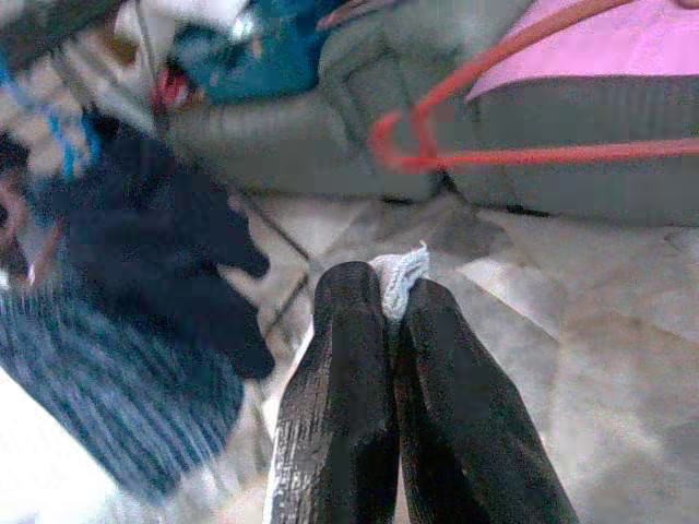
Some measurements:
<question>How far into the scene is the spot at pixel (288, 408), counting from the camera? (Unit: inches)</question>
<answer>About 2.5 in.</answer>
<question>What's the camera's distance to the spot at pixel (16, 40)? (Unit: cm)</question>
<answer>It's 48.4 cm away.</answer>
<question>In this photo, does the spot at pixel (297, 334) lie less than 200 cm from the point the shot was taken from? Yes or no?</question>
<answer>yes</answer>
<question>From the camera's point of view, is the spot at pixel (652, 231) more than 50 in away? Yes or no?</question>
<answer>no</answer>
